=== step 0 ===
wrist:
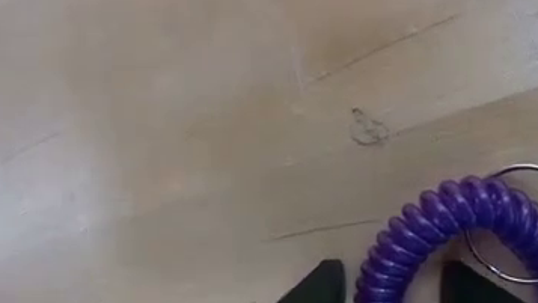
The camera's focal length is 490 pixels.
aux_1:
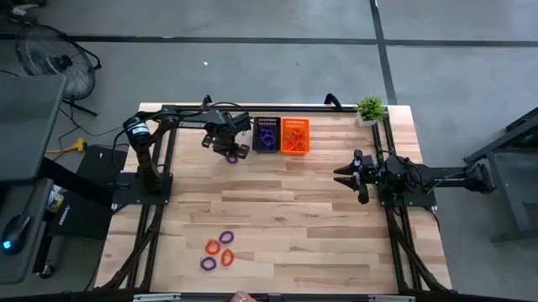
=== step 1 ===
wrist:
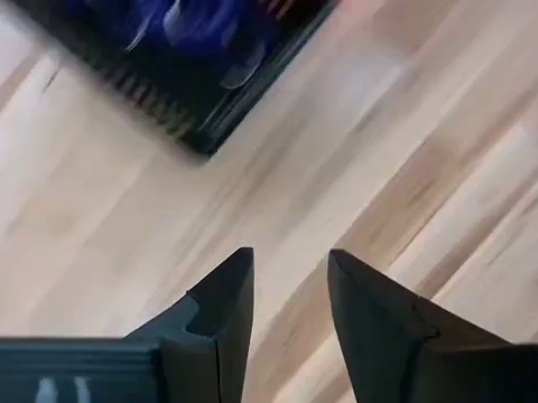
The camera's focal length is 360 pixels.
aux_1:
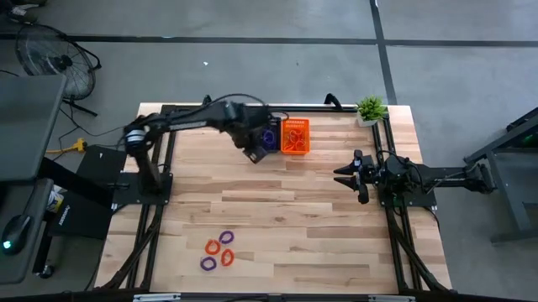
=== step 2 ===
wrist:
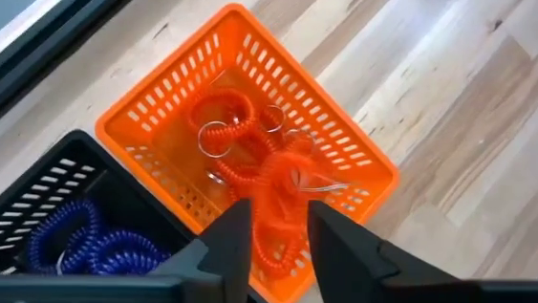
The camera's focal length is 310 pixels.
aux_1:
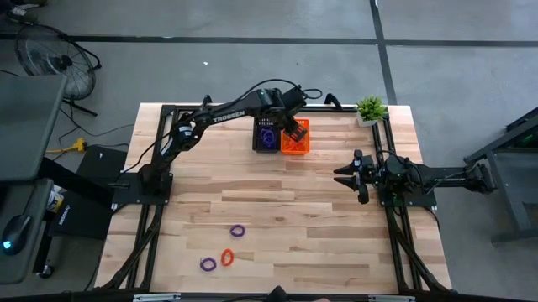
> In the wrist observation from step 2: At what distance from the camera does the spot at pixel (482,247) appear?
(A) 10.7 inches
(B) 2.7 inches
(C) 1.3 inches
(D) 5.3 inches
A
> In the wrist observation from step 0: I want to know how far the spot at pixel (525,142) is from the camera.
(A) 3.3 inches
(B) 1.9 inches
A
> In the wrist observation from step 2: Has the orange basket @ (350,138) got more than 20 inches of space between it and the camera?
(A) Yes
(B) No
B
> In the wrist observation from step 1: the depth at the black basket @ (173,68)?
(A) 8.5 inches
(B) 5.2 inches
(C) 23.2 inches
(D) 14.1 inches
A
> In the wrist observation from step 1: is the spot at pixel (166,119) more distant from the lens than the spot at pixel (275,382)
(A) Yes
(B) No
B
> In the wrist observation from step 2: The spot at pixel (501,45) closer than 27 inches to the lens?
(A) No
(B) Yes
B
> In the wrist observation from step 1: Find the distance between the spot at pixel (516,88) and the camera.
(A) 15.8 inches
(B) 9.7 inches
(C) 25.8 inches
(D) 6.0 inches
B
